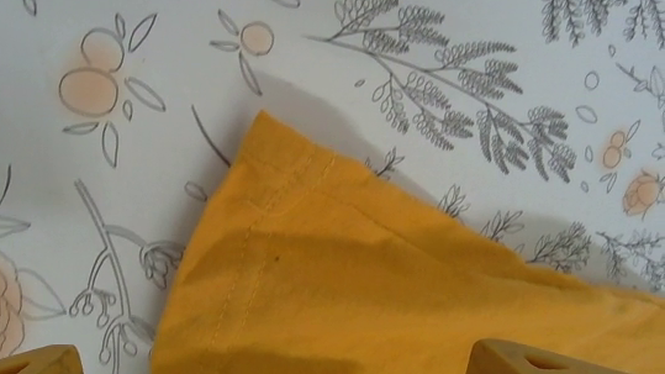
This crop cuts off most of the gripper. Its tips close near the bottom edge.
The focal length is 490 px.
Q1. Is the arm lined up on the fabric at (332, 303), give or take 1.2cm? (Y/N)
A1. N

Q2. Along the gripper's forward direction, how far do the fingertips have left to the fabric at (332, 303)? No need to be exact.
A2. about 2in

